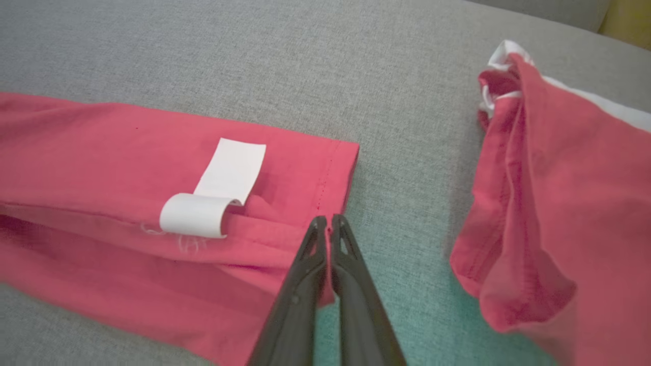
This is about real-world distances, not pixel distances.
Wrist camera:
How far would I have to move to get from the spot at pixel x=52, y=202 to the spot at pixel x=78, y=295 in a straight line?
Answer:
2.1 inches.
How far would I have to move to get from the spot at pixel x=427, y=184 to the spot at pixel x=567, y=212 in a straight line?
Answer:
2.6 inches.
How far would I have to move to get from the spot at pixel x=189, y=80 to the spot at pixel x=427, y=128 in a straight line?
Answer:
6.8 inches.
